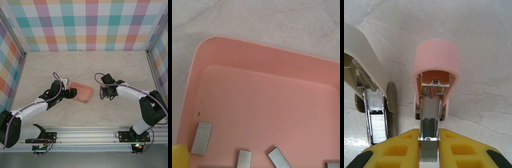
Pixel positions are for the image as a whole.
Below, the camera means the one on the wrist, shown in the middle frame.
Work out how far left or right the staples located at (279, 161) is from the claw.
Maybe 1.3 centimetres to the right.
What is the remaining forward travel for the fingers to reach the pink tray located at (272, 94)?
Roughly 11.6 centimetres.
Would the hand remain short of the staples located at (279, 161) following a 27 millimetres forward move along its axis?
yes
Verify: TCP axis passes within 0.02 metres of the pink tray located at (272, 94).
no
